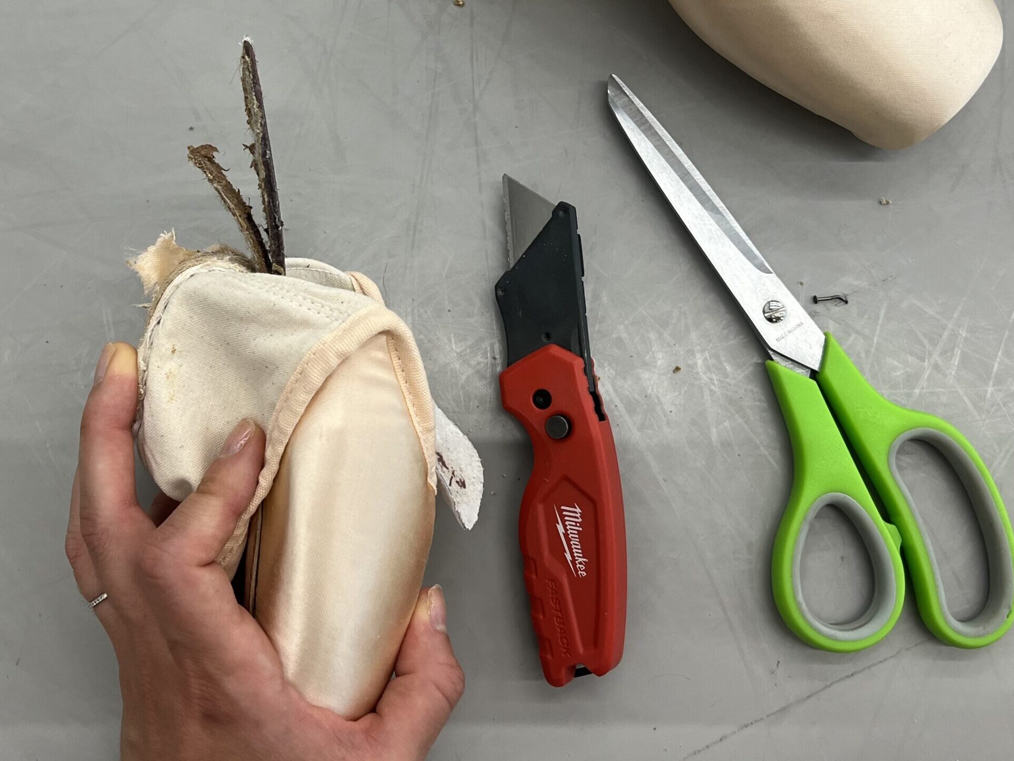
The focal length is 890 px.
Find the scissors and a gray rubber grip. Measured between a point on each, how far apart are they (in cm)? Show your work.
Scissors: at (834, 434), depth ≈ 30.2 cm
Gray rubber grip: at (985, 523), depth ≈ 30.7 cm
Difference across the image ≈ 6.2 cm
Depth difference = 30.7 − 30.2 = 0.5 cm
Total distance = √(difference across the image² + depth difference²) = √(6.2² + 0.5²) = 6.2 cm
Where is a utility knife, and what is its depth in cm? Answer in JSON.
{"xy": [560, 446], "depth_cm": 29.3}
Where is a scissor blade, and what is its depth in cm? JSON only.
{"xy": [721, 238], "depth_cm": 31.8}
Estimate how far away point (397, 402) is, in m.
0.246
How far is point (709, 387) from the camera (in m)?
0.321
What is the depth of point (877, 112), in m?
0.307
